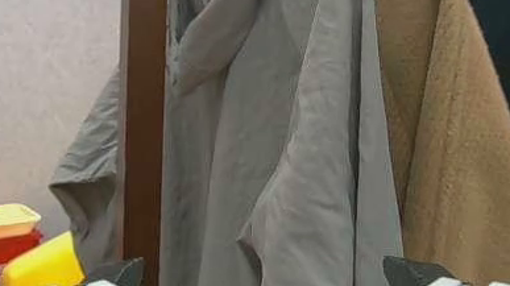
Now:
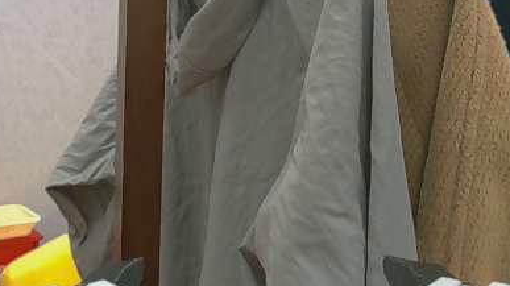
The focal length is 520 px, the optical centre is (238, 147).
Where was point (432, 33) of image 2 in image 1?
[418, 38]
